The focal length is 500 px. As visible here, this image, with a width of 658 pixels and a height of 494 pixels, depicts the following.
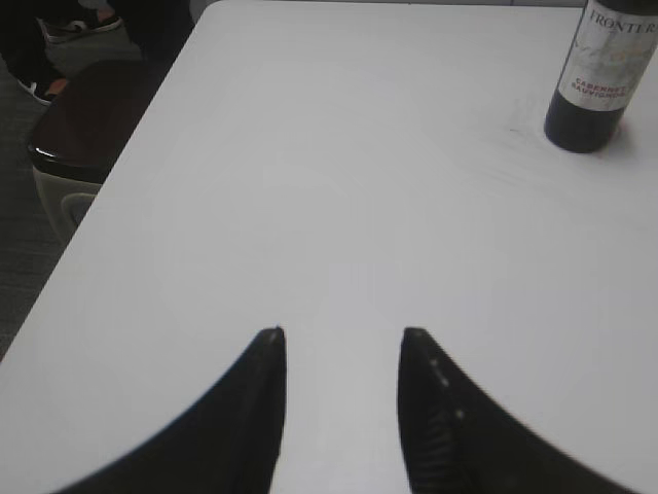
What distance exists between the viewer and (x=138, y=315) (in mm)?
366

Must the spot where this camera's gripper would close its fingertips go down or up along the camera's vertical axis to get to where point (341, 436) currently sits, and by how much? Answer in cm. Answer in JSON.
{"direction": "down", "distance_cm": 9.1}

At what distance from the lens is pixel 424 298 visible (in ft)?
1.189

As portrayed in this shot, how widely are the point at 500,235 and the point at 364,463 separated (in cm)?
20.1

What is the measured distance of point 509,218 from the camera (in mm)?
406

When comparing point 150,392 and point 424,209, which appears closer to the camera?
point 150,392

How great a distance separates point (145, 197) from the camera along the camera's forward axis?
441mm

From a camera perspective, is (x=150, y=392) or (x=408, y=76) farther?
(x=408, y=76)

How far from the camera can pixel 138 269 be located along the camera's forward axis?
0.392m

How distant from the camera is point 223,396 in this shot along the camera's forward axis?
0.283ft

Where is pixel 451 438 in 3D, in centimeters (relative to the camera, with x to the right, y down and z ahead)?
(1.8, 3.0, 7.5)

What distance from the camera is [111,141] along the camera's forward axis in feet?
2.666

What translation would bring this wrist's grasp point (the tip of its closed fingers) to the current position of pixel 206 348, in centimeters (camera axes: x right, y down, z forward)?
(-8.8, 4.7, 22.6)

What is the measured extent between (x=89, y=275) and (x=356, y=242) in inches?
8.15

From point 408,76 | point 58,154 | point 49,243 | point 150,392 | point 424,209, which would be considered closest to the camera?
point 150,392

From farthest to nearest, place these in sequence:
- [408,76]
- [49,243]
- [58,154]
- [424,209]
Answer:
[49,243], [58,154], [408,76], [424,209]

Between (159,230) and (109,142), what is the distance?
0.470 m

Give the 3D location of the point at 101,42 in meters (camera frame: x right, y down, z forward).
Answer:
(-0.881, -0.726, 1.944)

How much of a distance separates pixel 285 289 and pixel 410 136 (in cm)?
19.9

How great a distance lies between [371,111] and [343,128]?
3.6 cm

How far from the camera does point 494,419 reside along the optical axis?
80 millimetres

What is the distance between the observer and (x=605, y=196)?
41.5 cm

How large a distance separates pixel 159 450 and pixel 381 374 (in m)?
0.271

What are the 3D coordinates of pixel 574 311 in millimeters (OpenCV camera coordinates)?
(167, 54, 350)

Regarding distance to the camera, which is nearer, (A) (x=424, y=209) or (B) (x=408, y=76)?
(A) (x=424, y=209)

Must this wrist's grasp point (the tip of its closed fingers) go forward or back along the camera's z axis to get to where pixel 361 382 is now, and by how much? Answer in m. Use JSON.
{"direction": "forward", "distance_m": 0.206}

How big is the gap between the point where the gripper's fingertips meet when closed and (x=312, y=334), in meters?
0.233
